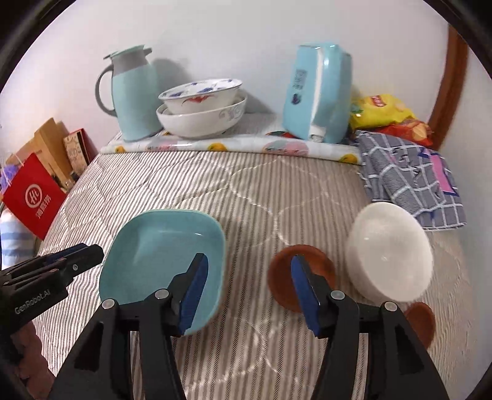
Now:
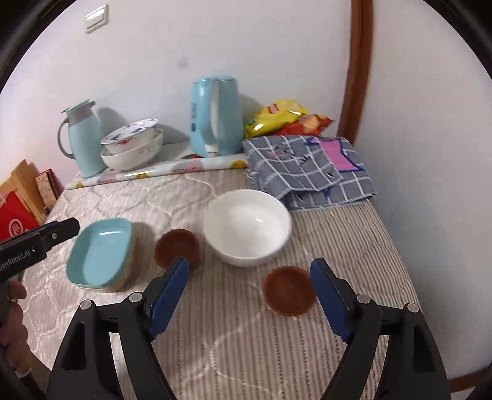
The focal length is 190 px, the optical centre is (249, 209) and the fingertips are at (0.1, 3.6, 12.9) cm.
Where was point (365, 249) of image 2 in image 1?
[453, 281]
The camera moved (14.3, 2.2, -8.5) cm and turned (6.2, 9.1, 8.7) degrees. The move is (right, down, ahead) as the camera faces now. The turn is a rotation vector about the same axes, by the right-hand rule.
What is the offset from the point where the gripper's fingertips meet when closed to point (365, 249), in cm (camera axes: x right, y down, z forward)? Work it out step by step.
Match in image 1: (453, 281)
Lens distortion: too large to triangulate
Depth by eye ≈ 28.8 cm
Right of the camera ≈ 20.6 cm
Down from the camera ≈ 7.2 cm
From the fingertips = (right, down, depth) − fingertips = (20.6, 7.2, 28.8) − (0.1, 3.6, 12.9) = (20.5, 3.6, 15.9) cm
Would closing now pinch that exact spot? no
